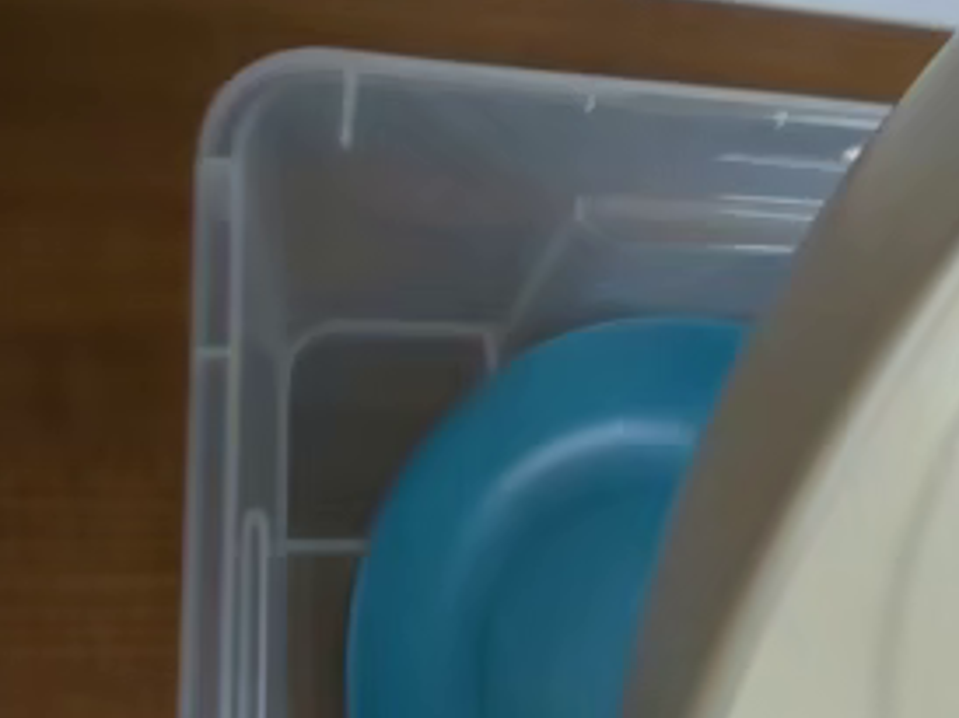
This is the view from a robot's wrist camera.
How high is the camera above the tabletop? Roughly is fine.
0.37 m.
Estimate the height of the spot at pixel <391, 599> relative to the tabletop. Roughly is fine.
0.05 m.
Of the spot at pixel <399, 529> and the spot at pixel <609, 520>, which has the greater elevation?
The spot at pixel <399, 529>.
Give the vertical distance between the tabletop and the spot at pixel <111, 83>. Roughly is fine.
0.00 m.
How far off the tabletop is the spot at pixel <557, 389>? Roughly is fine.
0.05 m.
